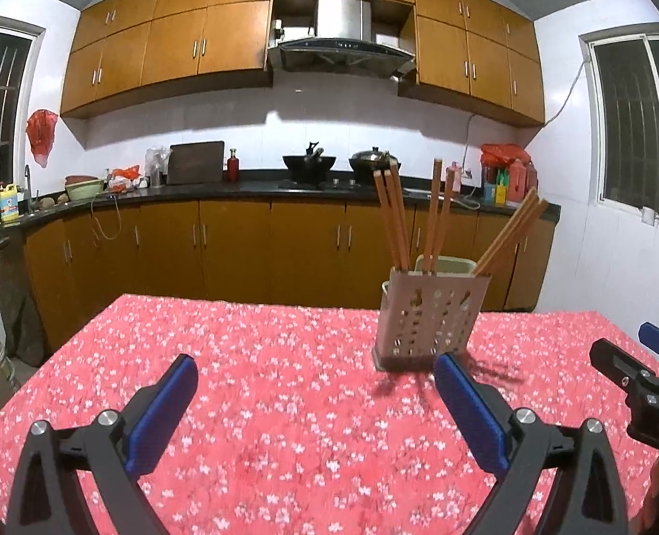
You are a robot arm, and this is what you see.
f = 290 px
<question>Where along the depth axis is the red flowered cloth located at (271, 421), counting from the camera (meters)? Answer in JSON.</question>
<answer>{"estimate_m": 0.263}</answer>
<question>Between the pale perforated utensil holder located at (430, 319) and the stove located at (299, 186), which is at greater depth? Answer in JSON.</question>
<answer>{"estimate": "stove"}</answer>
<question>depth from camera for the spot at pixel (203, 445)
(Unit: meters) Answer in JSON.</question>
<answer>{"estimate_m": 0.219}</answer>
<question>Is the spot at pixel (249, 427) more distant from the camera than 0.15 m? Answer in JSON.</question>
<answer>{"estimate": true}</answer>
